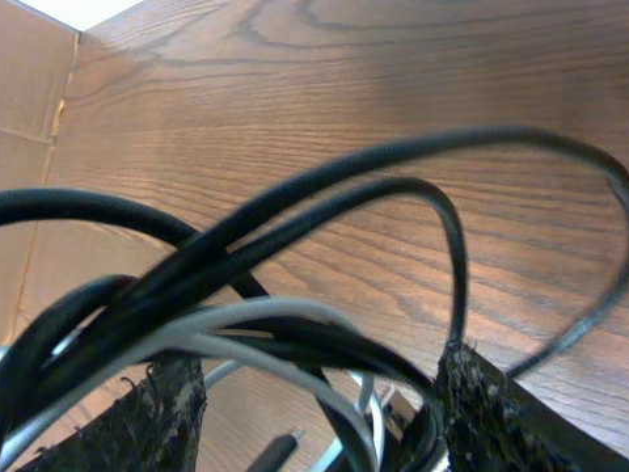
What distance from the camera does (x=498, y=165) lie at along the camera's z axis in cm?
25.8

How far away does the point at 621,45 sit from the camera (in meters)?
0.226

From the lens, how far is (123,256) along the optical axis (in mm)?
541

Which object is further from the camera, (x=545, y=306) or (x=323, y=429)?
(x=323, y=429)

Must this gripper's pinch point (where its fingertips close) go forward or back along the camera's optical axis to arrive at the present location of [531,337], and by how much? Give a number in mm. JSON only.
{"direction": "forward", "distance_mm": 138}

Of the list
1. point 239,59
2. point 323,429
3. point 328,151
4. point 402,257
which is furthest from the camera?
point 239,59

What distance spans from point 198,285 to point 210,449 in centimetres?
35.9

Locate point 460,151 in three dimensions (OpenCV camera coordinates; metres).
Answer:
(0.094, -0.054, 0.275)

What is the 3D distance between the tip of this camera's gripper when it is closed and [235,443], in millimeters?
313

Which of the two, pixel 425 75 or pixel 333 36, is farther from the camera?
pixel 333 36

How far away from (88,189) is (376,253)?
0.531m

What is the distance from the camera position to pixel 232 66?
45.0 centimetres

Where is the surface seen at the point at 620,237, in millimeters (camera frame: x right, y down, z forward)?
(153, 1, 214)

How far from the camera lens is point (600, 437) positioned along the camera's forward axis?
20.7 cm

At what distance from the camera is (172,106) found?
1.705 ft

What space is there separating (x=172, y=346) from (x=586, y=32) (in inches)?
10.79

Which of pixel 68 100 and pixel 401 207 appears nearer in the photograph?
pixel 401 207

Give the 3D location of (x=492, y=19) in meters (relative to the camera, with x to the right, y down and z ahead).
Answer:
(0.115, -0.140, 0.275)

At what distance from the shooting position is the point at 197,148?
18.46 inches

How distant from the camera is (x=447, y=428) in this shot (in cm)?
8.1

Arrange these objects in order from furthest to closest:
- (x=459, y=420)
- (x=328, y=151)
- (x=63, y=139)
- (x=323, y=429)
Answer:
(x=63, y=139) > (x=328, y=151) > (x=323, y=429) > (x=459, y=420)

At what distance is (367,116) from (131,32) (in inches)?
19.34

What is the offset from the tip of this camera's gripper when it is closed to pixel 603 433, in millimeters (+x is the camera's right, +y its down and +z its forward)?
(142, 61, 112)

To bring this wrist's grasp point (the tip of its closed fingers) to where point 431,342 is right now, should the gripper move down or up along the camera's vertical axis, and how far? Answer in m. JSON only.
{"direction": "down", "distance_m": 0.033}

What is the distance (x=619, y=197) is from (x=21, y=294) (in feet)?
2.942

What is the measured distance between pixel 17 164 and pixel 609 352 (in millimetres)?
882

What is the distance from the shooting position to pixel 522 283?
240mm
